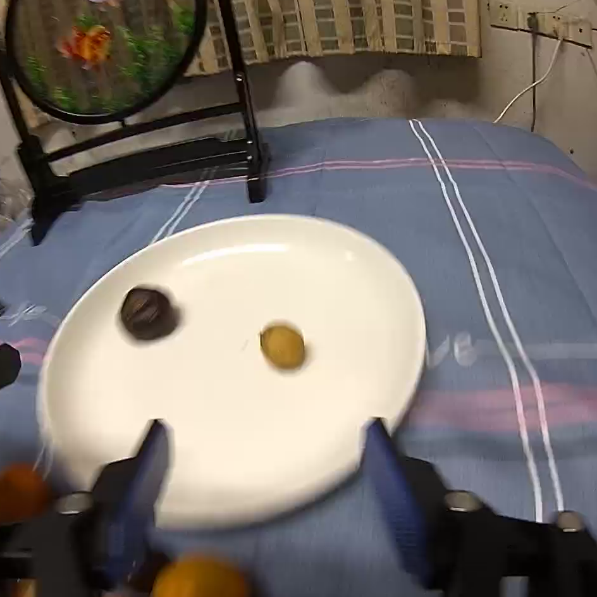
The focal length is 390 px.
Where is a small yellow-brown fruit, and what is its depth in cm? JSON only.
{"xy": [283, 346], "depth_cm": 23.0}
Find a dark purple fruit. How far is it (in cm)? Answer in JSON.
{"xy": [147, 312], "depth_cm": 27.1}
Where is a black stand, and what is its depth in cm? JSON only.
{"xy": [104, 23], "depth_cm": 34.1}
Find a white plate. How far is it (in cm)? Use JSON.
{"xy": [338, 257], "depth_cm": 28.5}
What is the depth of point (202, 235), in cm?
33.1
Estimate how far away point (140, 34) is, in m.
0.358
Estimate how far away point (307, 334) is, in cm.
25.6
